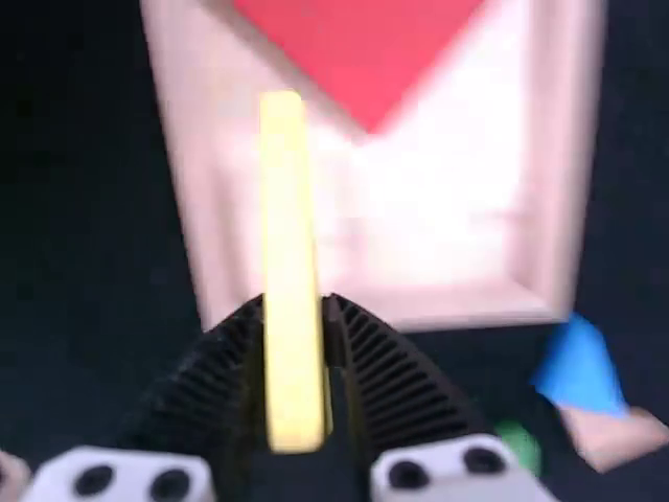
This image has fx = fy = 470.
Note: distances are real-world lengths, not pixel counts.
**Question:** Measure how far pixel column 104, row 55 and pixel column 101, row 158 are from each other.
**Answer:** About 3 cm.

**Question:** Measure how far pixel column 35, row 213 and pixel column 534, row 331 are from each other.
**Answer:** About 17 cm.

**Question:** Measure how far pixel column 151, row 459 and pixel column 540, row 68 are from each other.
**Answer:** About 14 cm.

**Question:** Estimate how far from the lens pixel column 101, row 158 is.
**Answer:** About 14 cm.

